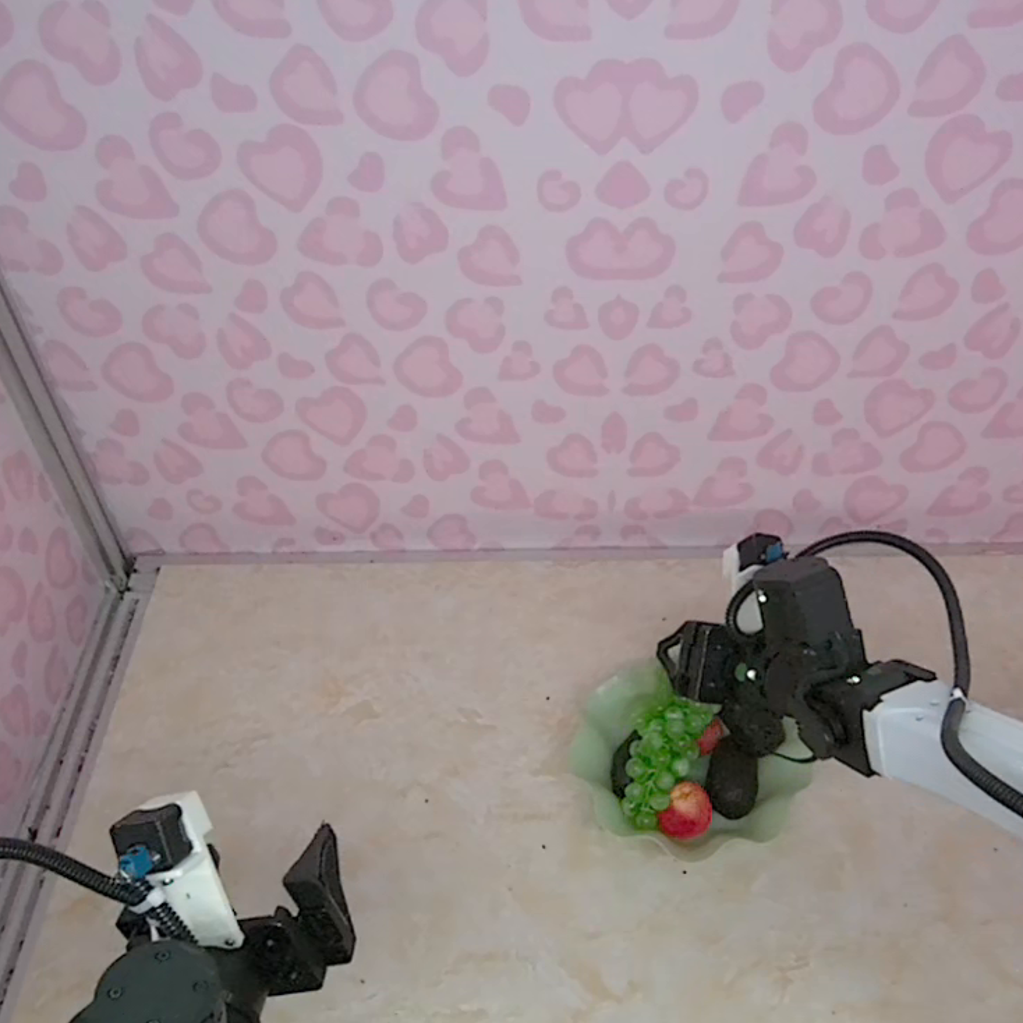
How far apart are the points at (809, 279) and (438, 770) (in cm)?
60.1
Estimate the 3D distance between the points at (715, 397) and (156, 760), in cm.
69.1
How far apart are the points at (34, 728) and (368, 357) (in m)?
0.530
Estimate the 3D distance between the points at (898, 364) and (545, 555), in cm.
44.3
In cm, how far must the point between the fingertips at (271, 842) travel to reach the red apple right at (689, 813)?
41.0
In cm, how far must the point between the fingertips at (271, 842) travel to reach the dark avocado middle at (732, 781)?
44.5
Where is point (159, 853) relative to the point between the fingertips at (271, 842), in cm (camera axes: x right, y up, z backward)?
-2.1, 2.0, 13.9
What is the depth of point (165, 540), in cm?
125.6
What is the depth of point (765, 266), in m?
0.996
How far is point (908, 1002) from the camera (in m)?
0.893
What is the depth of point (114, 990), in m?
0.491
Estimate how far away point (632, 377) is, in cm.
108.7
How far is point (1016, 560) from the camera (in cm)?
122.6
